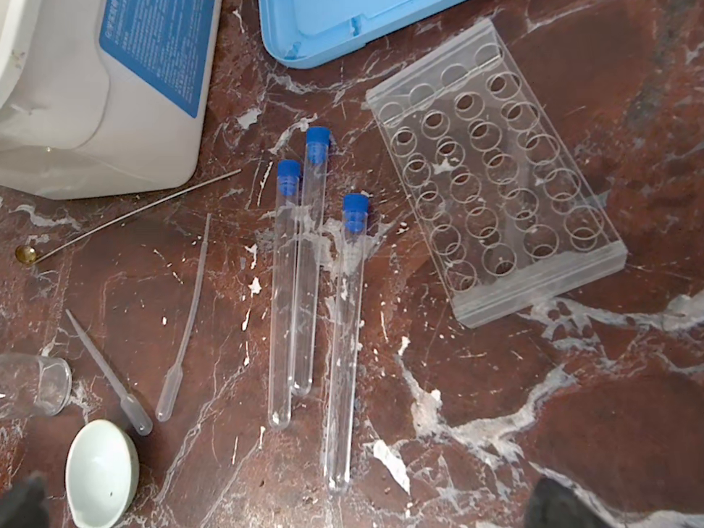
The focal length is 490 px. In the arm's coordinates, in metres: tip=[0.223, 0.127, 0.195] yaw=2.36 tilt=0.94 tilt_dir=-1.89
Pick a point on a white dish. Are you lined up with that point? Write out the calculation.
White dish: at (101, 474)
Going straight down, the gripper lands at: (471, 439)
Error right in the picture: about -0.255 m
Error up in the picture: about -0.027 m
Picture right, in the arm's axes = (cos(yaw), sin(yaw)) = (cos(2.36), sin(2.36)) = (-0.710, 0.704)
Picture up, in the arm's axes = (-sin(yaw), cos(yaw)) = (-0.704, -0.710)
Move = error right * picture right + error up * picture up = -0.255 * (-0.710, 0.704) + (-0.027) * (-0.704, -0.710) = (0.200, -0.160) m
Target = tip + move = (0.223, 0.127) + (0.200, -0.160) = (0.423, -0.033) m
Distance to move = sqrt(0.200^2 + (-0.160)^2) = 0.256 m
Lined up (within 0.02 m)? 0.256 >= 0.02, so no
